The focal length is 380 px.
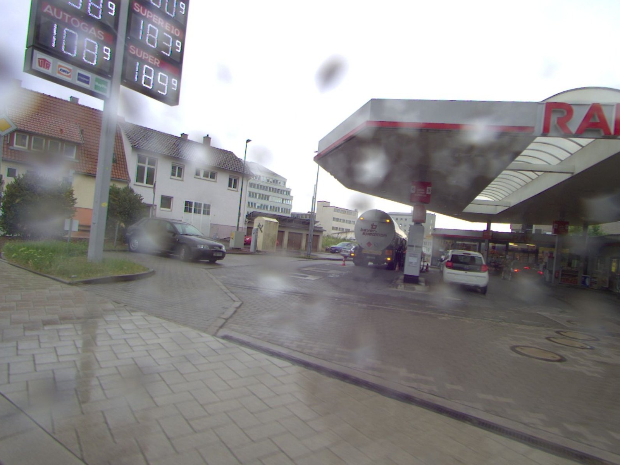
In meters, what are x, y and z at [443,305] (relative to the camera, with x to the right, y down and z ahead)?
(3.67, 1.91, 10.23)

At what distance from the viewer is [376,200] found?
22.1 metres

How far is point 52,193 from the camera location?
557 inches

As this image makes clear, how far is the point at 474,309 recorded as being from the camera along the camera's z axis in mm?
9939

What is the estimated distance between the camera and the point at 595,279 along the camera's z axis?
87.3 ft

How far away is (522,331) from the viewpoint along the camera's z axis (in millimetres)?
7609

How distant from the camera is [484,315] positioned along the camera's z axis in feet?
29.6

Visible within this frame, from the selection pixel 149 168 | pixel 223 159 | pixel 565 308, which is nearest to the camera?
pixel 565 308

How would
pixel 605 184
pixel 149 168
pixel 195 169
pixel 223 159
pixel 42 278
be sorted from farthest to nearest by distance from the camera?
pixel 223 159, pixel 195 169, pixel 149 168, pixel 605 184, pixel 42 278

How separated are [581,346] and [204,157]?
121 feet

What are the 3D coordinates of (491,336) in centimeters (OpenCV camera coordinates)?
(334, 184, 678)

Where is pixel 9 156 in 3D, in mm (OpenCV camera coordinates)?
(-20607, -4977, 27707)

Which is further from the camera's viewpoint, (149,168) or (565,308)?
(149,168)

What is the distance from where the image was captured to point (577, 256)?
29731mm

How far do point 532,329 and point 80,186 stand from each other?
32451mm

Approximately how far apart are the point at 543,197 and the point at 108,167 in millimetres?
19414

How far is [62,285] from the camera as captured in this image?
275 inches

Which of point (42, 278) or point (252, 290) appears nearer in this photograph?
point (42, 278)

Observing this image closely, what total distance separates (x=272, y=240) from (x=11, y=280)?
59.6 ft

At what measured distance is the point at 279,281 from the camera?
37.7 feet

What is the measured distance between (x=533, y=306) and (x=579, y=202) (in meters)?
11.4

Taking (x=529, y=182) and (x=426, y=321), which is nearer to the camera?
(x=426, y=321)

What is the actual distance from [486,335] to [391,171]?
11.3 m
